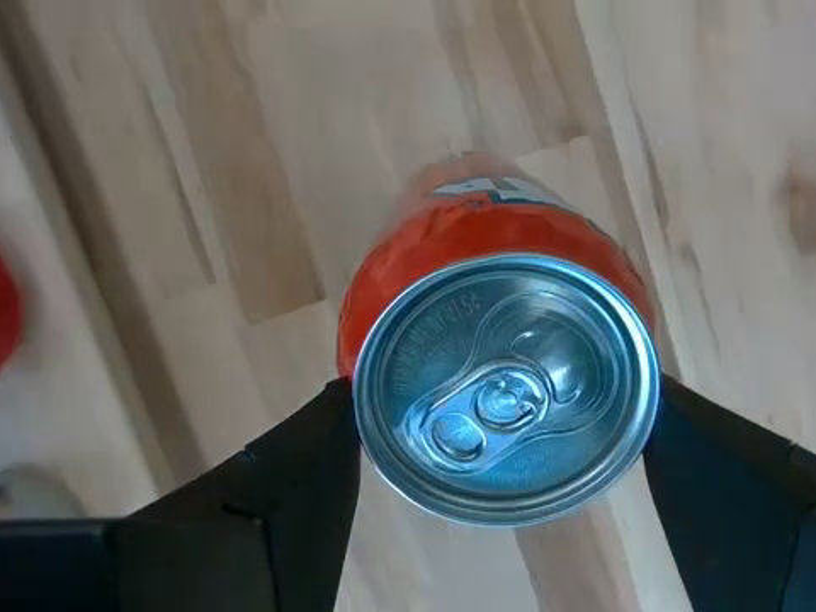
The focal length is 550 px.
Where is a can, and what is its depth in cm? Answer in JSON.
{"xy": [498, 359], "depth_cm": 9.4}
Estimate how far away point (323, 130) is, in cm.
22.5
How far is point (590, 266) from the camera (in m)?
0.090
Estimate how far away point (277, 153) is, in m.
0.227
